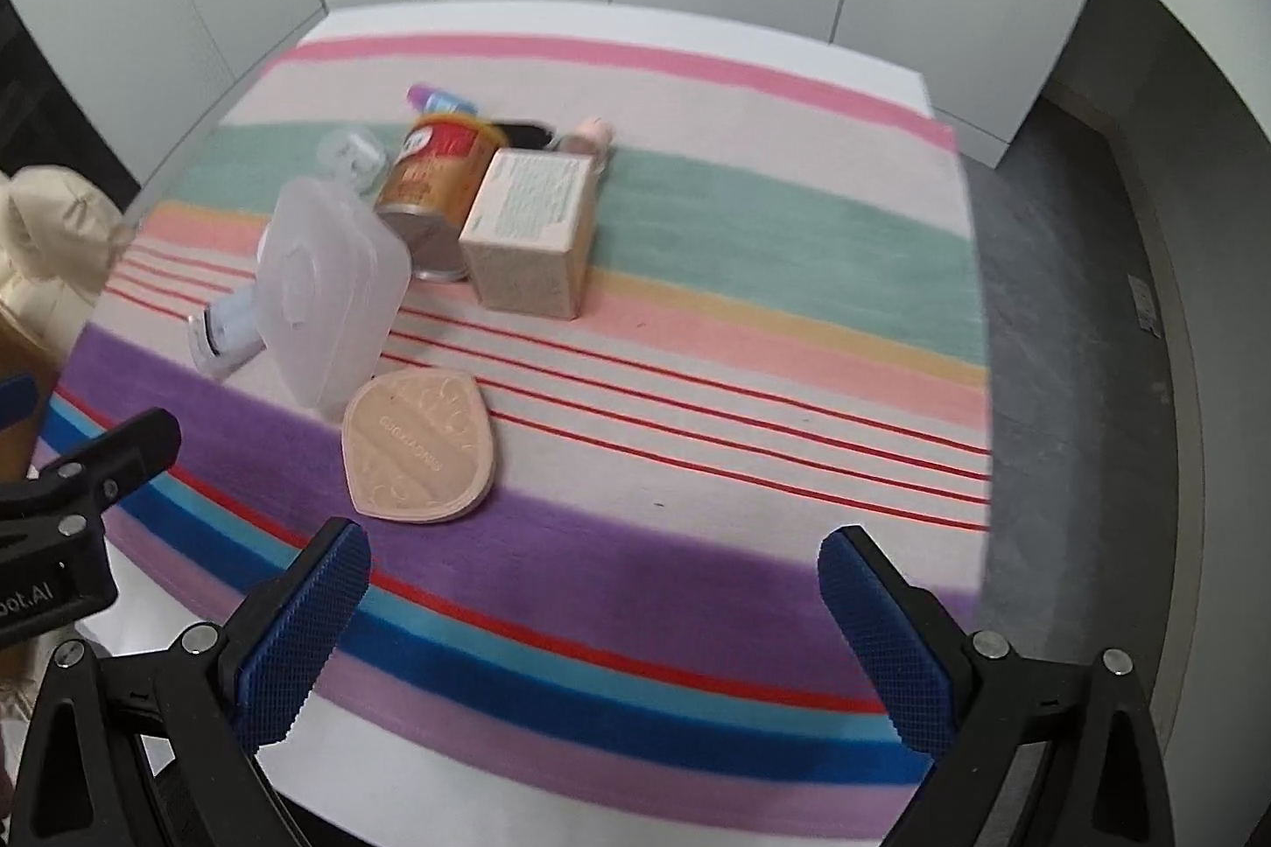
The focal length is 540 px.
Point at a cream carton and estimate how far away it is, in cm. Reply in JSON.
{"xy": [532, 234], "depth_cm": 19.6}
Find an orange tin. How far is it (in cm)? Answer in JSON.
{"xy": [438, 181], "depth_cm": 21.2}
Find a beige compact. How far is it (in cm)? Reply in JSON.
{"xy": [420, 448], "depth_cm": 19.8}
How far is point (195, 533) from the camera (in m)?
0.20
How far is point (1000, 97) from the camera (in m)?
0.73
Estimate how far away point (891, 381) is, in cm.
21.6
